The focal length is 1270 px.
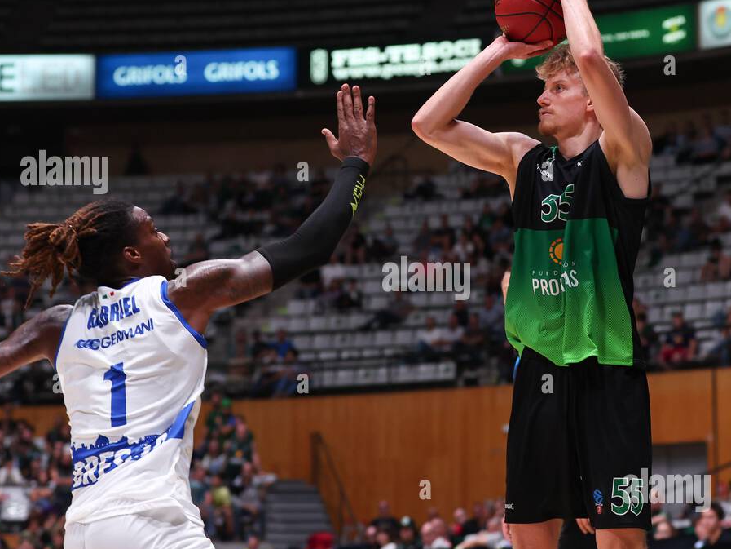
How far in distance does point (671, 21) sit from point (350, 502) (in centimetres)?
987

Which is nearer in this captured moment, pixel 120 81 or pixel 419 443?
pixel 419 443

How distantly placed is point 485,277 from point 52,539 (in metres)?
8.06

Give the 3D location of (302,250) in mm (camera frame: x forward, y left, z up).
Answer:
(3720, 182, 68)

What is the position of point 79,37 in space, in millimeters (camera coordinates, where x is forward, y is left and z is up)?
(26737, 5893, 4871)

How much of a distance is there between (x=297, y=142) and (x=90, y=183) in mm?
4465

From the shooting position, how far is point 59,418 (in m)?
21.8

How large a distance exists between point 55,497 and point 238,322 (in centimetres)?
547

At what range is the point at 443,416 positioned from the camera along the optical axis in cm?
2052

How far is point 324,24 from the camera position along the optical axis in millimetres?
25842

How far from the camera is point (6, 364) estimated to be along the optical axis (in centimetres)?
377

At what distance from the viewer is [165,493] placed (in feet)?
11.6

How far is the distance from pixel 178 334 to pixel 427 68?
20.5 m

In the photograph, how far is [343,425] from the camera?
21548 mm

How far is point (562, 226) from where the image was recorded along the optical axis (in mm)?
4589

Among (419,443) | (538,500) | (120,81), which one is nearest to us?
(538,500)

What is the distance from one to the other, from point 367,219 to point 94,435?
2181 centimetres

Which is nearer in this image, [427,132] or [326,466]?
[427,132]

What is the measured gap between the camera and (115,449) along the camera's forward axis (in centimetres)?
363

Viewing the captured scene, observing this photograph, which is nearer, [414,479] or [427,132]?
[427,132]

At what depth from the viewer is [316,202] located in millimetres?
24255

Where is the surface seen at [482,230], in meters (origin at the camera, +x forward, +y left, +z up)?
(22.12, -2.04, 0.77)

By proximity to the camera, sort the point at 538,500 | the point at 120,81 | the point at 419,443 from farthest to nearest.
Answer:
the point at 120,81 → the point at 419,443 → the point at 538,500
